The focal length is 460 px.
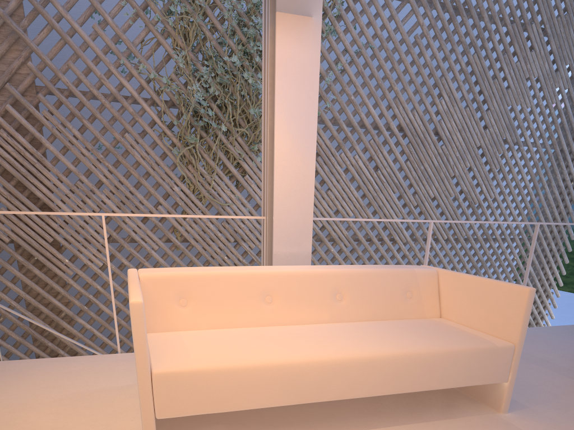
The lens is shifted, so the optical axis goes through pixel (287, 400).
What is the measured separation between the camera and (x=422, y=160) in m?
3.52

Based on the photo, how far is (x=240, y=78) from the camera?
9.08 feet

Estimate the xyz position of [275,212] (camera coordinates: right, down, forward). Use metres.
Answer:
(-0.04, -0.66, 1.62)

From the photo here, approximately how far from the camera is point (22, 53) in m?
2.41

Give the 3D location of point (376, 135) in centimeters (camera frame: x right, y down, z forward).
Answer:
(64, -190, 330)

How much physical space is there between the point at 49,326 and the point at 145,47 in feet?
8.37

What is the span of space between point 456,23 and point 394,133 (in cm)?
82

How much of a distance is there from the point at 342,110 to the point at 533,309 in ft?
9.09

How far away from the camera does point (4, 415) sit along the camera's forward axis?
120 centimetres

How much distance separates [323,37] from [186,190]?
52.6 inches

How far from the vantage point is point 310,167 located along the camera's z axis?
1.60m

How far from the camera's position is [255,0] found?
8.76 ft

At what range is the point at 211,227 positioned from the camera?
305 cm

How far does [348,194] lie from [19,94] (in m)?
2.09

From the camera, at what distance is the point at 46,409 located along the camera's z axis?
125 cm

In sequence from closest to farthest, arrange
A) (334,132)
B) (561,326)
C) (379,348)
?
(379,348)
(561,326)
(334,132)

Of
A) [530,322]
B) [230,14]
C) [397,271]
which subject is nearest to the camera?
[397,271]

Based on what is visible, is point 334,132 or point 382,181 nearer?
point 334,132

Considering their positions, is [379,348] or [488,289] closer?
[379,348]

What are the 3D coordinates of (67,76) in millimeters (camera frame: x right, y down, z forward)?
(-1730, -2556, 3637)

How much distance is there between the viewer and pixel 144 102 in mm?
2656

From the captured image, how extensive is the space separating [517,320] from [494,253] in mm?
3425

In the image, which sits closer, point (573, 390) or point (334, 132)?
point (573, 390)
